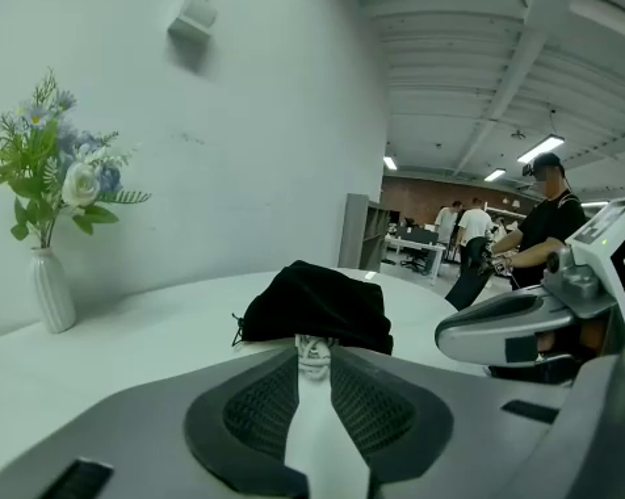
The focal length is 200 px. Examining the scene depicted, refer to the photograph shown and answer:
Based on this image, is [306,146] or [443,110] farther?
[443,110]

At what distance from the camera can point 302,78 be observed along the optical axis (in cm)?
60.4

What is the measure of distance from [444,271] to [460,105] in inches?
132.72

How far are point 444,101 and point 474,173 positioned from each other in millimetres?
2875

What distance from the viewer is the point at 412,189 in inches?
176.92

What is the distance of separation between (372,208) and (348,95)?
69.8cm

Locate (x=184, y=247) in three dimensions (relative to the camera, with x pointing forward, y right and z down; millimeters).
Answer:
(403, -288, -5)

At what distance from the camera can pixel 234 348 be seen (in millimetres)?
243

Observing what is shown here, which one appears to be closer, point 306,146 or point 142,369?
point 142,369

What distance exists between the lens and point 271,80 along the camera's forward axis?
493mm

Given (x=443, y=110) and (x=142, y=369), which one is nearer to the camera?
(x=142, y=369)

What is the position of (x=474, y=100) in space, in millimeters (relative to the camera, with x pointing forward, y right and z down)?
(1845, 2166, -2013)

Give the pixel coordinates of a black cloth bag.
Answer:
[319,306]

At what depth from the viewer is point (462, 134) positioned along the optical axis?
285.6 centimetres

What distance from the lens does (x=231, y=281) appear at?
1.508ft

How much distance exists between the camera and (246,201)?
53.8 cm

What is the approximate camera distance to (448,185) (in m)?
4.22

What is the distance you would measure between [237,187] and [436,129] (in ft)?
13.16
